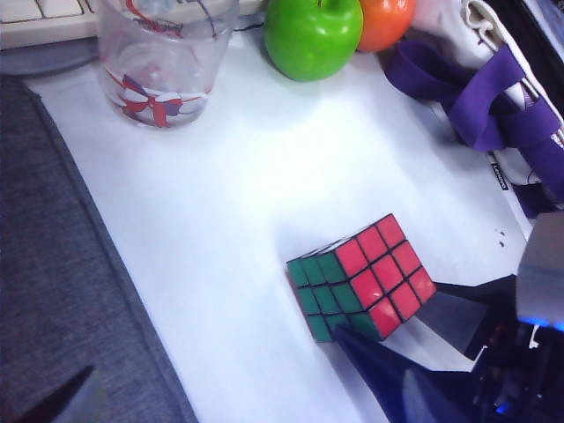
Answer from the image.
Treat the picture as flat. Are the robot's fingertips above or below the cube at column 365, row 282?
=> Below
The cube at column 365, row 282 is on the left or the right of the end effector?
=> Right
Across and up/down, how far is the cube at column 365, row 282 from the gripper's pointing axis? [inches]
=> Right: 2.0 in, then down: 2.6 in
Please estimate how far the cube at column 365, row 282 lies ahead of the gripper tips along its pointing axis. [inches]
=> Around 4.5 in
